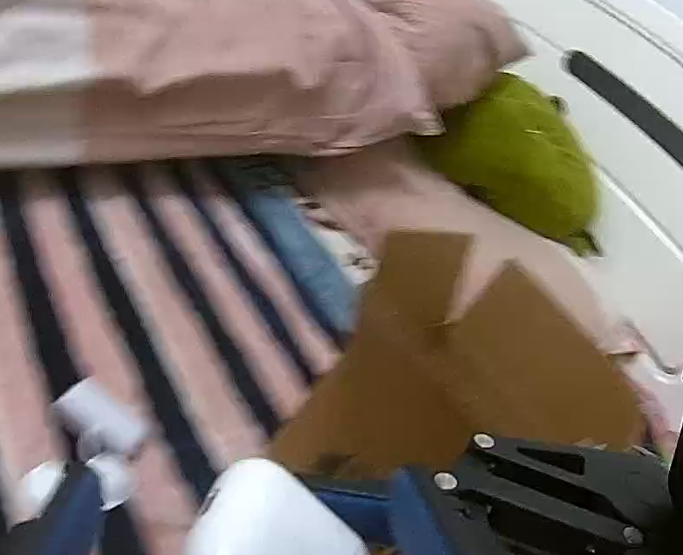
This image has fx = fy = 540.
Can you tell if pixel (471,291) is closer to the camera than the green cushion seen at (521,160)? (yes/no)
yes

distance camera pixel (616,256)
846 millimeters

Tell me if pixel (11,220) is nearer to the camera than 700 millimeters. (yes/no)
yes

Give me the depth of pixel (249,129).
564 millimeters

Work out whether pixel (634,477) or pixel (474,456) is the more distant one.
pixel (474,456)

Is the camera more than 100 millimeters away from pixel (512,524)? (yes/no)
yes

